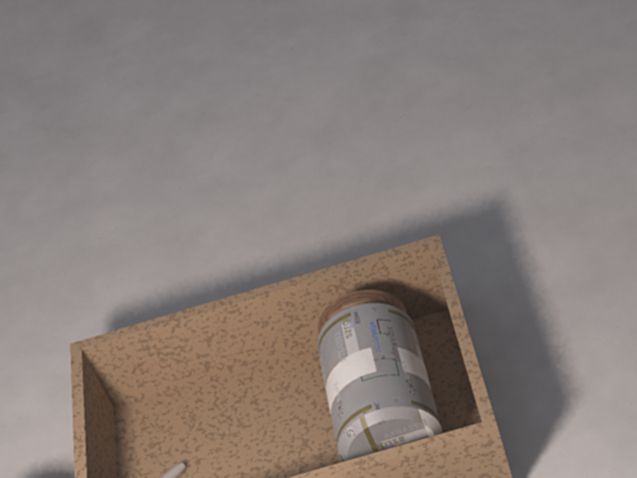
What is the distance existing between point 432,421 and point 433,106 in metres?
0.417

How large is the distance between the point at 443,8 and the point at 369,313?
0.479 meters

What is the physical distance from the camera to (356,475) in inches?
42.28

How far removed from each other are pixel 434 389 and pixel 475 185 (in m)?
0.228

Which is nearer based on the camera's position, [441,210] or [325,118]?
[441,210]

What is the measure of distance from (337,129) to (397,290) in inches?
10.52

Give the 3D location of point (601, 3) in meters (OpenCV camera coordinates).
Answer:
(0.267, -0.222, 1.486)

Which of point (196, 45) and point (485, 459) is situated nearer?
point (485, 459)

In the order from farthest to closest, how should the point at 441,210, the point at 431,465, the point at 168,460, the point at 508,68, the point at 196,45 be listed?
the point at 196,45
the point at 508,68
the point at 441,210
the point at 168,460
the point at 431,465

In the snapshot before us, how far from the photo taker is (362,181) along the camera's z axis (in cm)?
139.4

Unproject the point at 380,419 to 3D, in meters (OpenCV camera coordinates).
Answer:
(0.043, 0.126, 1.097)

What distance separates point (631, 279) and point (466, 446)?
240 millimetres

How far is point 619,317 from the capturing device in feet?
3.952

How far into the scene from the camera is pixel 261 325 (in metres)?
1.235

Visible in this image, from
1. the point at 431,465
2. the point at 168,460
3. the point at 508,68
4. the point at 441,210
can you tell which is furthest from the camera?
the point at 508,68

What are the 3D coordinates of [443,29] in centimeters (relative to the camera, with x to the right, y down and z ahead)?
(12.1, -20.2, 152.2)

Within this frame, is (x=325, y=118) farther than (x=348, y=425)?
Yes

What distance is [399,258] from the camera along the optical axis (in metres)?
1.209

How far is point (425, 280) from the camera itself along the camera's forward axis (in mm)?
1228

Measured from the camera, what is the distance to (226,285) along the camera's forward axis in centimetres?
134.4

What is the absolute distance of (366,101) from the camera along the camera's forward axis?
4.834ft

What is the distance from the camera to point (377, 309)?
46.11 inches

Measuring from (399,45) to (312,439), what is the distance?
479 millimetres
